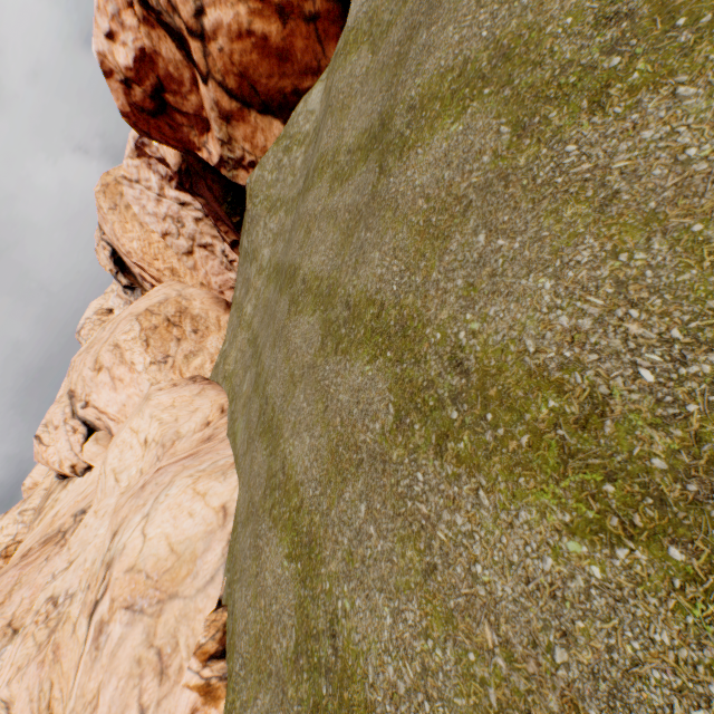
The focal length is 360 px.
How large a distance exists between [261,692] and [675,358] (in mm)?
5983

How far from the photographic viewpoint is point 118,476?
1681 centimetres

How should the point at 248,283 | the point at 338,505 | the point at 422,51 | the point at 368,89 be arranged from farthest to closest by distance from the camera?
the point at 248,283 > the point at 368,89 > the point at 422,51 > the point at 338,505

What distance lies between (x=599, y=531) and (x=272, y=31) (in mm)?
21386

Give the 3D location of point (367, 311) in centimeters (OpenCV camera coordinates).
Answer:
(15, -66, 522)

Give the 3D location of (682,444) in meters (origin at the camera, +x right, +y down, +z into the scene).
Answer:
(1.76, 0.47, 1.93)

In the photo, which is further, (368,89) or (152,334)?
(152,334)

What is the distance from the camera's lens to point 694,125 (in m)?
2.26

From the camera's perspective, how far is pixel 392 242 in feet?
16.5

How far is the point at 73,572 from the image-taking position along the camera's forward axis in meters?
13.5

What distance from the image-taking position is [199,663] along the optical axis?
650 cm

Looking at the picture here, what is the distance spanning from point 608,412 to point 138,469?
18.6 m

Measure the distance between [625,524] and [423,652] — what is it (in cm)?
181

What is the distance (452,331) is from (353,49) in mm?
9761

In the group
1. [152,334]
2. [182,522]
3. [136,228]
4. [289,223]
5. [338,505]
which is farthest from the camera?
[136,228]

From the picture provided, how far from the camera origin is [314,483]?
511 centimetres

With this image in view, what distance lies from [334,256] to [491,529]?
595cm

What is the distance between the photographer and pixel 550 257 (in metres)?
2.78

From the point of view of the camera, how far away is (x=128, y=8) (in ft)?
61.9

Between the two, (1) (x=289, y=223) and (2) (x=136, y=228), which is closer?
(1) (x=289, y=223)

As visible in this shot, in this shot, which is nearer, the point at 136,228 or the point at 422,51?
the point at 422,51

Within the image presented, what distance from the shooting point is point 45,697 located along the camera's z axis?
32.2 ft

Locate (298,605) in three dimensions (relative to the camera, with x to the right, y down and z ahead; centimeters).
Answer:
(-74, 315, 454)
